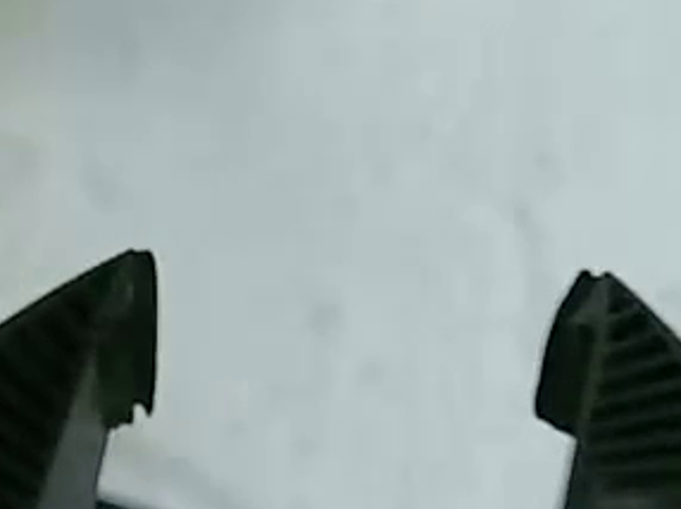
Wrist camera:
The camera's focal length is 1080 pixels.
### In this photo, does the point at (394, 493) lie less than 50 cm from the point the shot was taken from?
Yes

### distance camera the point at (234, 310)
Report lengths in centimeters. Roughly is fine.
About 23 cm

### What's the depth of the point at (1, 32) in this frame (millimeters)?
About 212 mm

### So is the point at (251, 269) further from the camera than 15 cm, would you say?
Yes

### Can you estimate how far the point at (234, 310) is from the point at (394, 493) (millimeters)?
About 54 mm

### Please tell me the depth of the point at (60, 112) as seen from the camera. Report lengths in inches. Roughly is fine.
About 9 in

